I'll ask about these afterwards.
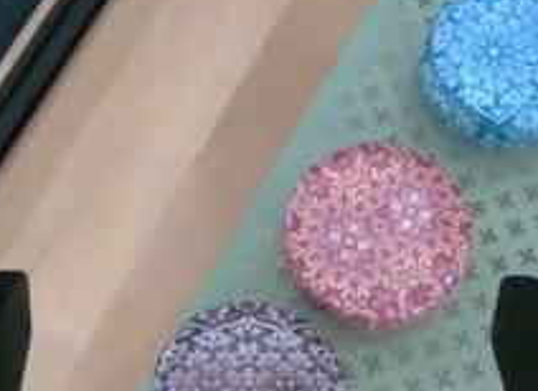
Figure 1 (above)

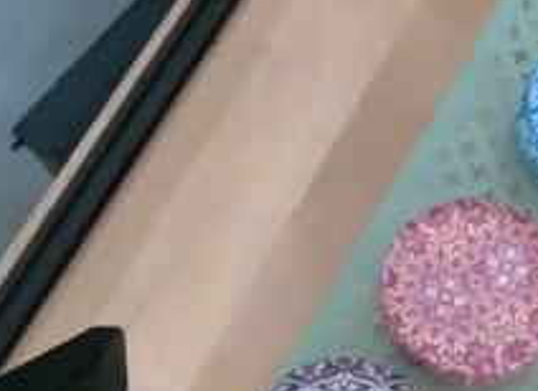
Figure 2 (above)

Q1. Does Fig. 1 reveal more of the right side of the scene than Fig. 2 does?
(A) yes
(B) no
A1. A

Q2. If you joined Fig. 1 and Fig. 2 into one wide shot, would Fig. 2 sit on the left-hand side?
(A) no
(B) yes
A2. B

